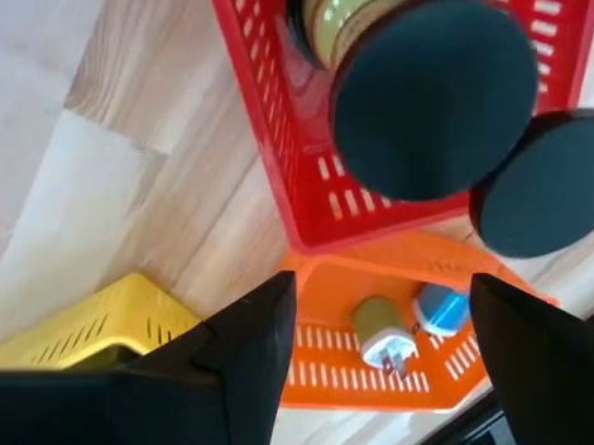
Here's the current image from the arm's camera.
1. Looking down the gripper's axis, how far ahead of the tips is the red basket at column 282, row 154?
A: 2.1 in B: 1.2 in C: 3.5 in
A
2. In camera terms, does the TCP go up or down to point at the red basket at column 282, row 154?
A: down B: up
B
3. To get my fingers lined up with the red basket at column 282, row 154, which way and how far do I move sideways?
A: right: 1.3 in B: left: 1.3 in
B
